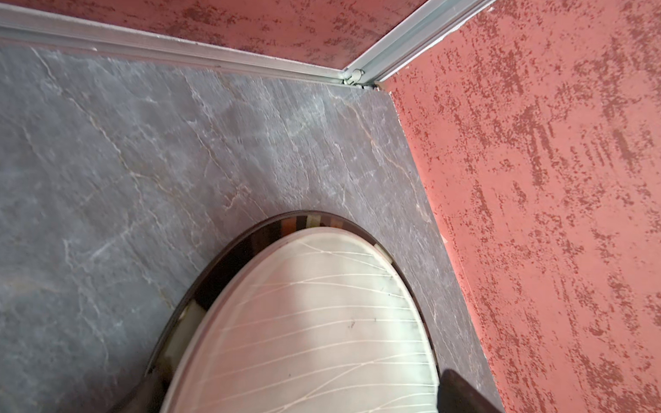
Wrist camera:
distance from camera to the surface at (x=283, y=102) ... 225 mm
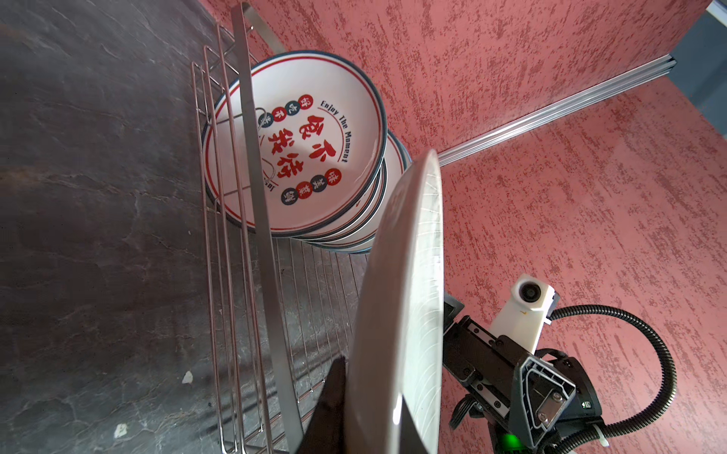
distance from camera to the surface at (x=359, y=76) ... 270 mm
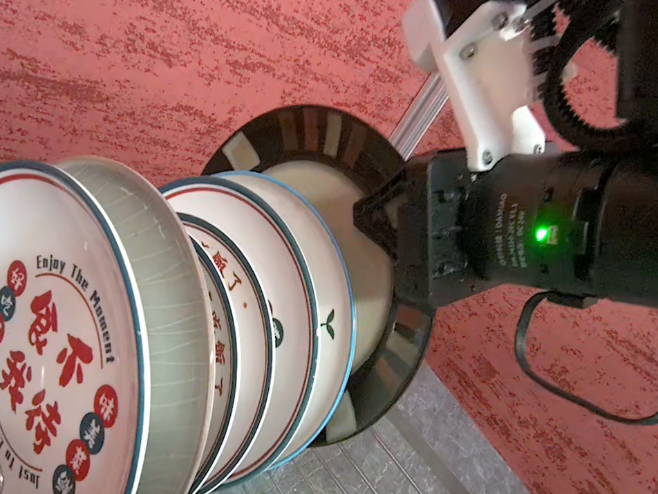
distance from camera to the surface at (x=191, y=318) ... 191 mm
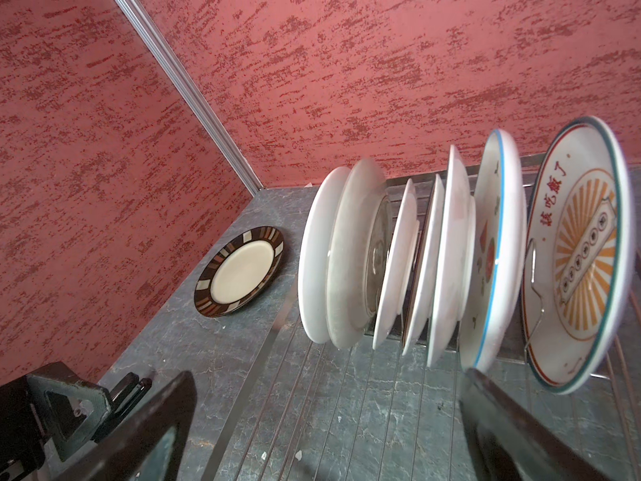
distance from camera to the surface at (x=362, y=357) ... 360 mm
